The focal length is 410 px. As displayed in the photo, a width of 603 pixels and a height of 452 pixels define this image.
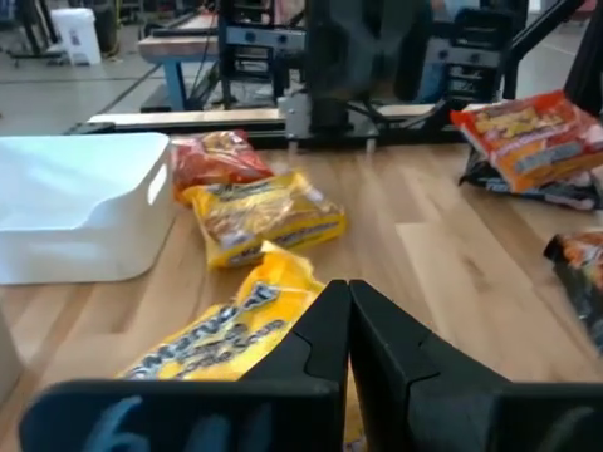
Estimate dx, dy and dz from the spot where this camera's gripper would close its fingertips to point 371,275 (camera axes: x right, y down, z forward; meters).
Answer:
(0.045, 0.022, 0.231)

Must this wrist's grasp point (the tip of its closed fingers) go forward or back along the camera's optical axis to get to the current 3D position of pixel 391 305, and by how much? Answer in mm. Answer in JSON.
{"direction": "back", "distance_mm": 22}

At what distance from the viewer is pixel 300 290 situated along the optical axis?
0.698 feet

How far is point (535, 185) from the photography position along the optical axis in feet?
1.307

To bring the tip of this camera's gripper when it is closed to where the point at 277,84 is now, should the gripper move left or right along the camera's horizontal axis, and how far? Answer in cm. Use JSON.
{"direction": "left", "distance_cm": 2.9}

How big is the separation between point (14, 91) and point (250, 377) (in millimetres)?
4948

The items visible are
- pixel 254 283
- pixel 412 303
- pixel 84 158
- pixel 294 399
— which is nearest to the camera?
pixel 294 399

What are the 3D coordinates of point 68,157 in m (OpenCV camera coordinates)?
(-0.233, -0.068, 0.413)

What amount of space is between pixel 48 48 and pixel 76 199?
576.2 cm

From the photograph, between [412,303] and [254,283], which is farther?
[412,303]

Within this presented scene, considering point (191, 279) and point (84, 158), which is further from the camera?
point (84, 158)

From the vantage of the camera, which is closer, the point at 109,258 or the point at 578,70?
the point at 109,258

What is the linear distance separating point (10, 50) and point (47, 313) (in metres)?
6.243

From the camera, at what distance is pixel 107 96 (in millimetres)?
3785

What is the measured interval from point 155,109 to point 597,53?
182.2 cm

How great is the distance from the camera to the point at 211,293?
0.329 meters

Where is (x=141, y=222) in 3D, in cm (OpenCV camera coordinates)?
(-12.7, -0.2, 32.7)

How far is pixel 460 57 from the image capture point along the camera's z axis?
0.804 feet

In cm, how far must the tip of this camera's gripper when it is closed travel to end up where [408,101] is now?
16.8

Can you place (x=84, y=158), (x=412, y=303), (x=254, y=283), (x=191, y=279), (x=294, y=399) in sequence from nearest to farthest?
(x=294, y=399) → (x=254, y=283) → (x=412, y=303) → (x=191, y=279) → (x=84, y=158)

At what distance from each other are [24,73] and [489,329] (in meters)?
5.680

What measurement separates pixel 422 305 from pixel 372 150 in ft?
0.982

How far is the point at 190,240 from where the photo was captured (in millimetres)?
393

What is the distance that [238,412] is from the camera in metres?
0.035

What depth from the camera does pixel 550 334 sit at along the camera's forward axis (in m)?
0.278

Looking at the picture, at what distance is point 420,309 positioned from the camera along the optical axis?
0.305 m

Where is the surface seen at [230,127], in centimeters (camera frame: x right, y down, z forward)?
(-10.5, -14.7, 61.1)
